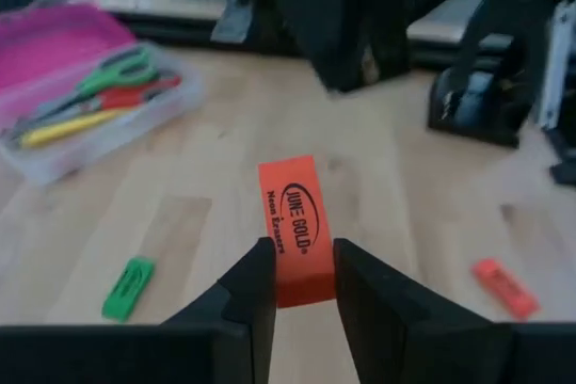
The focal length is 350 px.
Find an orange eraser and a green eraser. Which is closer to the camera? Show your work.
Orange eraser: pixel (289, 182), depth ~ 11.8 cm
Green eraser: pixel (124, 297), depth ~ 25.8 cm
Depths: 11.8 < 25.8
Closer to the camera: orange eraser
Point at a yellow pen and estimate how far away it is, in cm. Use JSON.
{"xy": [38, 138], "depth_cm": 36.2}
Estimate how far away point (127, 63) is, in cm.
41.5
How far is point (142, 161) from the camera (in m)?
0.361
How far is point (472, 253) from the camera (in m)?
0.301
